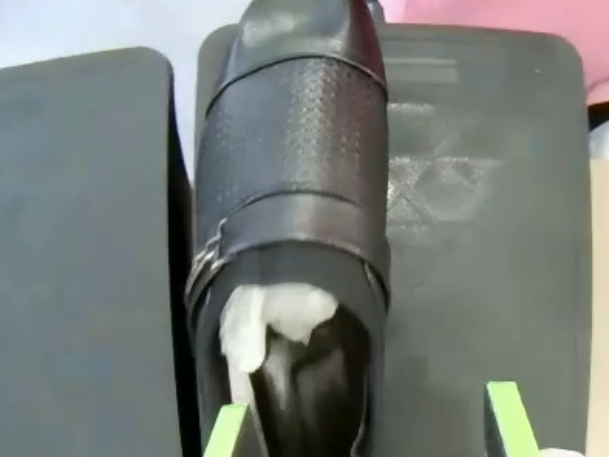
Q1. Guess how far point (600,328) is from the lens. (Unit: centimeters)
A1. Approximately 35.4 centimeters.

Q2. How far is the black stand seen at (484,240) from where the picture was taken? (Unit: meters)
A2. Approximately 0.284 meters.

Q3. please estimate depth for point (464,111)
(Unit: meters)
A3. Approximately 0.286 meters.

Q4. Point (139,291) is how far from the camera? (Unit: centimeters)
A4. Approximately 28.5 centimeters.

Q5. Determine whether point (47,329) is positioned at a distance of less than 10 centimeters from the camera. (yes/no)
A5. No.

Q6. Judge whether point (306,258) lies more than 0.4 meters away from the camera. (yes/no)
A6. No.

